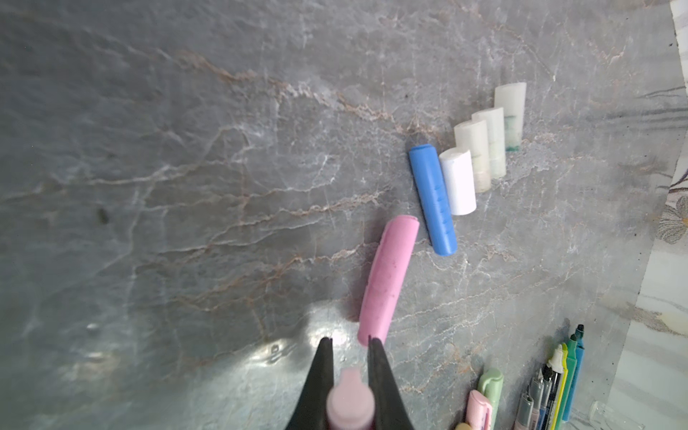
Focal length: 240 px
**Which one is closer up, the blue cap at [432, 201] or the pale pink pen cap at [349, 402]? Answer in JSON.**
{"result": "pale pink pen cap"}

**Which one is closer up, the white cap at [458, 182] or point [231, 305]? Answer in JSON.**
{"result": "point [231, 305]"}

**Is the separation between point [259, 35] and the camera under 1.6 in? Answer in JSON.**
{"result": false}

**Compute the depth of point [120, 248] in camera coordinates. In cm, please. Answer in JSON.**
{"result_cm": 6.9}

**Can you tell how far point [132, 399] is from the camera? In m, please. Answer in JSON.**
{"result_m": 0.077}

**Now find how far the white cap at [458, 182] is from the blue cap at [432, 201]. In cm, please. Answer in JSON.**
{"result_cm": 1.8}

